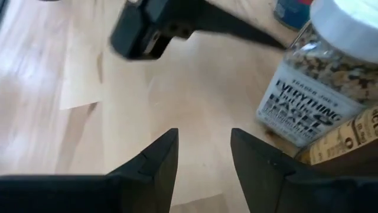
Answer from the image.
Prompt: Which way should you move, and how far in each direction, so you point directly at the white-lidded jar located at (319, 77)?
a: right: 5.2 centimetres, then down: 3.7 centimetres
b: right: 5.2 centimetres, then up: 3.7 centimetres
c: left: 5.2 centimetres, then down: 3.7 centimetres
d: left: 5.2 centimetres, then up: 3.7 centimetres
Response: b

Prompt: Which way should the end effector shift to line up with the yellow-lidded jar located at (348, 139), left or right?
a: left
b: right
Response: b

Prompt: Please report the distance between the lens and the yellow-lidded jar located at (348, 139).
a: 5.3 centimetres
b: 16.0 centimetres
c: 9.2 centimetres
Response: c

